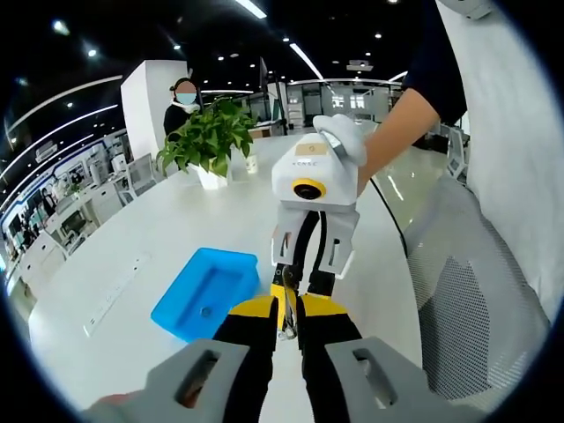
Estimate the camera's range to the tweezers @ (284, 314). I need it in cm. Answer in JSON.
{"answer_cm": 15.8}
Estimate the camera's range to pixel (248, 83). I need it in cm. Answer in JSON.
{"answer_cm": 451.4}
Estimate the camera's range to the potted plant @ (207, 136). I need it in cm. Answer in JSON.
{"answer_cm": 52.8}
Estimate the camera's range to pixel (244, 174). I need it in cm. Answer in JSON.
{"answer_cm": 81.5}
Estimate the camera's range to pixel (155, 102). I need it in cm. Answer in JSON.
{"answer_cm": 209.1}
